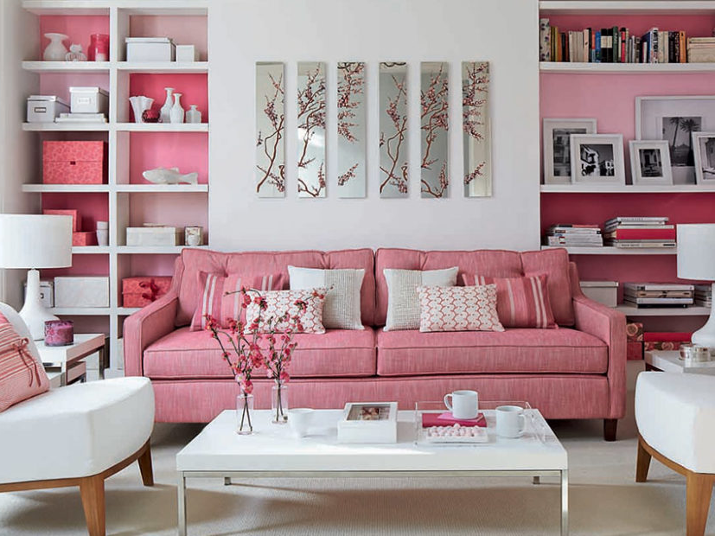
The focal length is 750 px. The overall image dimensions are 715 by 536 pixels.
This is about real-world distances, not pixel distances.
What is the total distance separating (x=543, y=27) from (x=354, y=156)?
1.47 meters

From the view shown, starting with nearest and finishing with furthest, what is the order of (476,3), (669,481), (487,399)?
(669,481) → (487,399) → (476,3)

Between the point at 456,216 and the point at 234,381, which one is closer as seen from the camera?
the point at 234,381

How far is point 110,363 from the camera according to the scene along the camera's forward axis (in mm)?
4887

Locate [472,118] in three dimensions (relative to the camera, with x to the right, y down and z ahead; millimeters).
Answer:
(728, -944, 4755)

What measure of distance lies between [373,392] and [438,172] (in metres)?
1.72

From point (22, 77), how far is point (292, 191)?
1856 mm

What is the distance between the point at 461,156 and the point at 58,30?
9.25 feet

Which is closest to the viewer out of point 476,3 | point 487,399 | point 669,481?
point 669,481

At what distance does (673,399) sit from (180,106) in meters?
3.53

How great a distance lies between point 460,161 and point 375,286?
107 centimetres

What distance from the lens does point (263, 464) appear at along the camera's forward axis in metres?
2.38

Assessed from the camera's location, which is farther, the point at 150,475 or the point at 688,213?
the point at 688,213

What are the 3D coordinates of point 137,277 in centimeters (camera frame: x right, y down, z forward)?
(-147, 6, 509)

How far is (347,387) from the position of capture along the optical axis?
142 inches

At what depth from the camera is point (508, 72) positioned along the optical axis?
15.6 feet

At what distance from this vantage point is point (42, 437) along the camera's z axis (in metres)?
2.47

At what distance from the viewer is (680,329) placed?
5.08 metres

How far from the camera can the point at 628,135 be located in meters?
5.01

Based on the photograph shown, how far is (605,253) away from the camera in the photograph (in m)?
4.79

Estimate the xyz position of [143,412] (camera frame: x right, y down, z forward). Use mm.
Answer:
(-796, 540, 2838)

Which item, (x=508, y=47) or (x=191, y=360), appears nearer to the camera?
(x=191, y=360)

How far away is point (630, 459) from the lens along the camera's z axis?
3.36 metres
